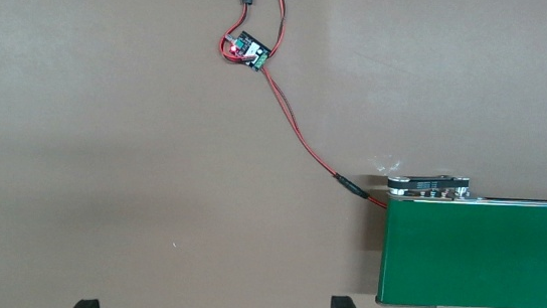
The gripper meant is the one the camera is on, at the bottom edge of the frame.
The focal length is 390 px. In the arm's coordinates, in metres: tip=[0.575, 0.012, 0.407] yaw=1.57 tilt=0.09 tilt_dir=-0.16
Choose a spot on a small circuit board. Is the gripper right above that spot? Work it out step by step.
Small circuit board: at (249, 48)
Spot straight below the gripper: (239, 153)
Gap right in the image ≈ 0.018 m
Gap up in the image ≈ 0.147 m
Image right, in the arm's axes = (cos(yaw), sin(yaw)) = (cos(1.57), sin(1.57)) = (0.001, 1.000)
Image up, in the arm's axes = (-sin(yaw), cos(yaw)) = (-1.000, 0.001)
Move = gap right × image right + gap up × image up = 0.018 × (0.001, 1.000) + 0.147 × (-1.000, 0.001) = (-0.147, 0.018) m
Goal = tip + move = (0.575, 0.012) + (-0.147, 0.018) = (0.428, 0.030) m
Length of the move = √((-0.147)² + 0.018²) = 0.148 m
Lined up (within 0.02 m)? 0.148 ≥ 0.02, so no
